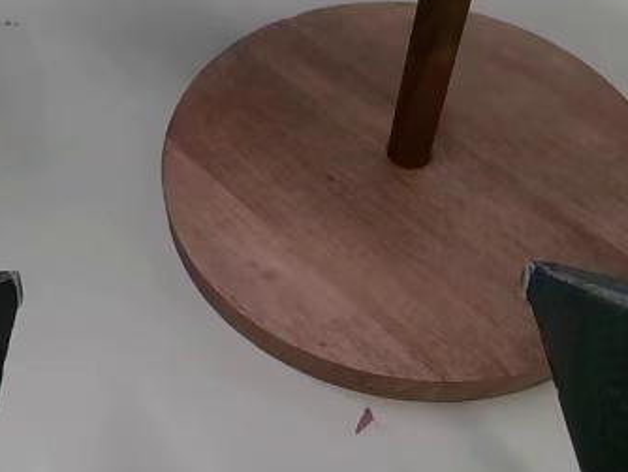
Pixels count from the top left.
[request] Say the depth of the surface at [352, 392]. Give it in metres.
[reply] It's 0.187 m away.
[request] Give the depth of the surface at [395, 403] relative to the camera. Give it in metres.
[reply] 0.186 m, roughly.
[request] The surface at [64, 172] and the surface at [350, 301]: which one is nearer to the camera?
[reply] The surface at [350, 301] is closer to the camera.
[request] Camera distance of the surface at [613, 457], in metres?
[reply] 0.087 m from the camera.
